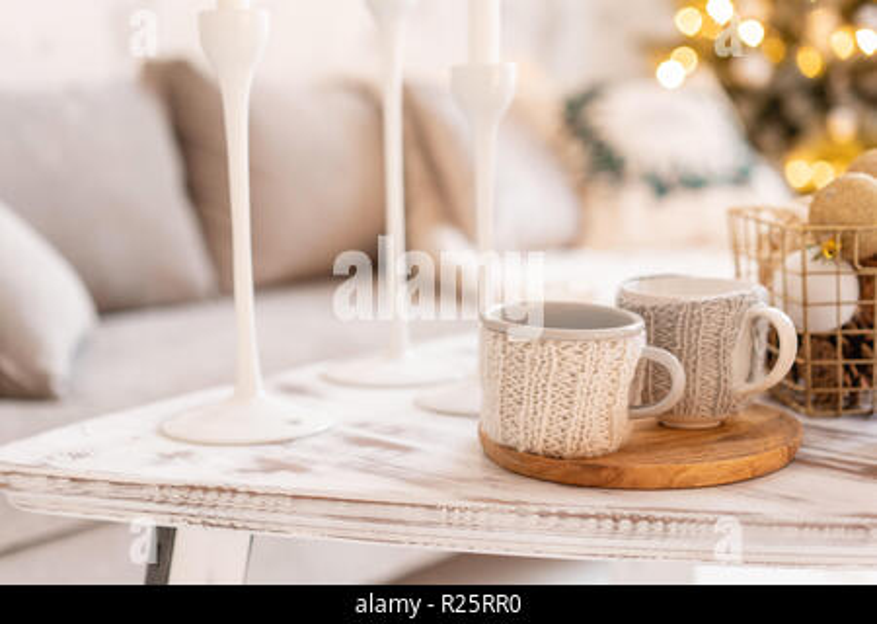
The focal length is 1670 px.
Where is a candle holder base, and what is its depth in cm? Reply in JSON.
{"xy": [244, 424], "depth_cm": 104.0}
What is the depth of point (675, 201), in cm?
213.2
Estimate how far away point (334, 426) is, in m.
1.06
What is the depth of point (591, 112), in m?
2.19
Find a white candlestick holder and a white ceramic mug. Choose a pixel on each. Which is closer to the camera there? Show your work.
White candlestick holder: at (486, 121), depth ≈ 111.5 cm
White ceramic mug: at (566, 377), depth ≈ 92.0 cm
Comparison: 92.0 < 111.5
Closer to the camera: white ceramic mug
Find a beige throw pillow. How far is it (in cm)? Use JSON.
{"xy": [283, 172], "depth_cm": 195.8}
